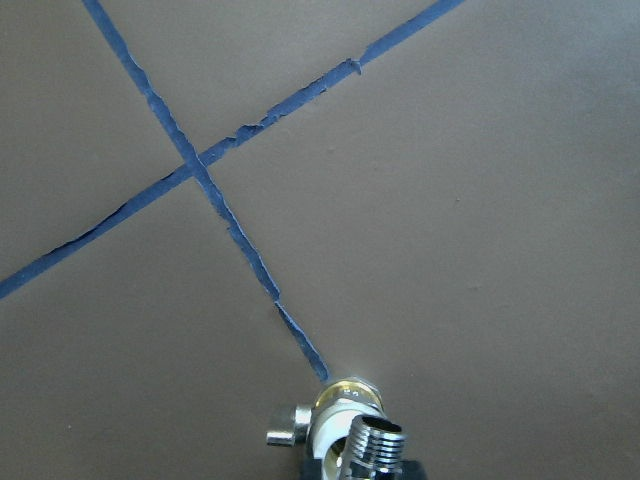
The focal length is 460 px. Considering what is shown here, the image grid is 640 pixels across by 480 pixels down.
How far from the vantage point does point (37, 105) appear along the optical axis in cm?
31.9

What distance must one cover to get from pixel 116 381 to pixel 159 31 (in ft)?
0.779

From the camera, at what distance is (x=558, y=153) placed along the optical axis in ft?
0.976

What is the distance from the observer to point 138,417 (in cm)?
29.2

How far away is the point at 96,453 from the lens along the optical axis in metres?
0.290

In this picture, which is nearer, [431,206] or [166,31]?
[431,206]

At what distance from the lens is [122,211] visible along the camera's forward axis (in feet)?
1.007

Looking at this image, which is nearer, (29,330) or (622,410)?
(622,410)

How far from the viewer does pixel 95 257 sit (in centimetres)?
30.4

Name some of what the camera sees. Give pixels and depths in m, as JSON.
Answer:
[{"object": "chrome pipe", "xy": [375, 447], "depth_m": 0.142}]

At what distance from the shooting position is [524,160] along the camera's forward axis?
0.298 meters

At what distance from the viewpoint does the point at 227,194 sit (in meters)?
0.305

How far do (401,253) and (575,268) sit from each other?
10.8 cm

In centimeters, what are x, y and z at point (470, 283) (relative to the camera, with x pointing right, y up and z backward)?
(9.4, -2.8, -29.1)

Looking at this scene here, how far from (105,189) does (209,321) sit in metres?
0.113

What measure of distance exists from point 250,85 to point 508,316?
22.5 centimetres

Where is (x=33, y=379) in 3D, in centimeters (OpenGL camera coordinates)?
(-18.6, -9.1, -29.7)
